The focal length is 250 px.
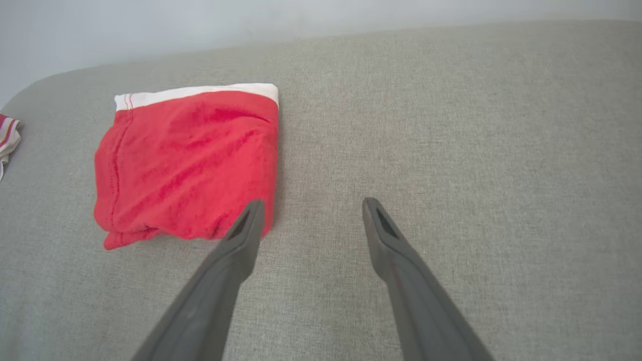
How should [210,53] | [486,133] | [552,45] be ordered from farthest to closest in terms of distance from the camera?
[210,53]
[552,45]
[486,133]

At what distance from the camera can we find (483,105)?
0.717 feet

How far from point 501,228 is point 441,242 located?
45 mm

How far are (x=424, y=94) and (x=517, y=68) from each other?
0.096m

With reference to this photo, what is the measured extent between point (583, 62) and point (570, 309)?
240mm

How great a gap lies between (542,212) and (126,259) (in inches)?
13.75

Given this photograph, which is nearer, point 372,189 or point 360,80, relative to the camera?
point 372,189

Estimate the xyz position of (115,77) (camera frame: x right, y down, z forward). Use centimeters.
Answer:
(-30.8, -18.0, 34.9)

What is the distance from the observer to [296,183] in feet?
0.708

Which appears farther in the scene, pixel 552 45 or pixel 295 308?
pixel 552 45

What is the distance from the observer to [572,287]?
15.7 cm

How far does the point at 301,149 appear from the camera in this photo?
229 millimetres

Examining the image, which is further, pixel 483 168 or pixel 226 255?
pixel 483 168

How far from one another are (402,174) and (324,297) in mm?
116

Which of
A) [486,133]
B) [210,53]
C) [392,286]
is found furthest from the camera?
[210,53]

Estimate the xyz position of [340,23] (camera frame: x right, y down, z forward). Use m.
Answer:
(0.030, -0.302, 0.415)

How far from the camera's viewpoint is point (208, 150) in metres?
0.195

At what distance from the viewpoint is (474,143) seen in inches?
8.04

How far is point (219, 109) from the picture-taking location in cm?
21.0

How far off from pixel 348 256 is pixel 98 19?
2.119ft

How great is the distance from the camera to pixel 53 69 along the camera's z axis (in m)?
0.552

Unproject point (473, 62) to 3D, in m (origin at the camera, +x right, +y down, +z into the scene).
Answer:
(0.153, -0.138, 0.243)

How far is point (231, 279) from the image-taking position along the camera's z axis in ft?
0.241
